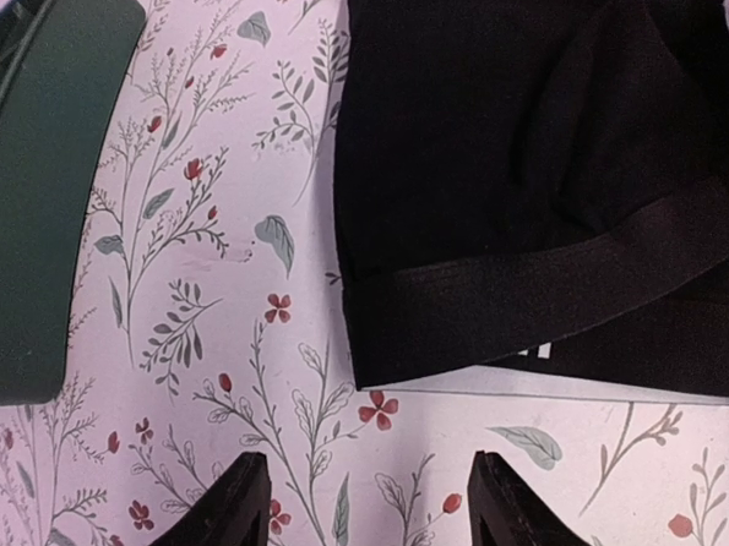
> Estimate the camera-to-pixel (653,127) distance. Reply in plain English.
Approximately 12.2 centimetres.
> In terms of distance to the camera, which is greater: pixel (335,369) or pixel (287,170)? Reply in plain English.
Pixel (287,170) is further away.
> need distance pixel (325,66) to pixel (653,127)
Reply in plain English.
Somewhere around 14.4 centimetres.
